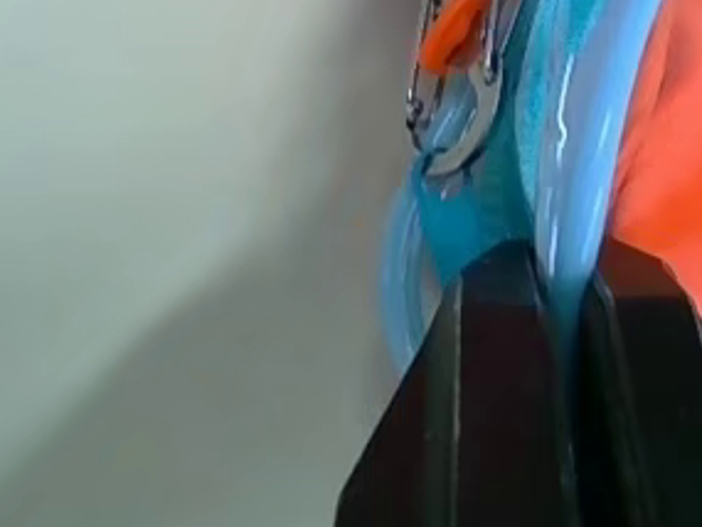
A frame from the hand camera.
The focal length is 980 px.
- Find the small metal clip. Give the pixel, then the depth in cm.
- column 466, row 45, 10.4 cm
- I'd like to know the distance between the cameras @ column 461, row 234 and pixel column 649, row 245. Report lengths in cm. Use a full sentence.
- I can't tell, because I don't see any cameras.
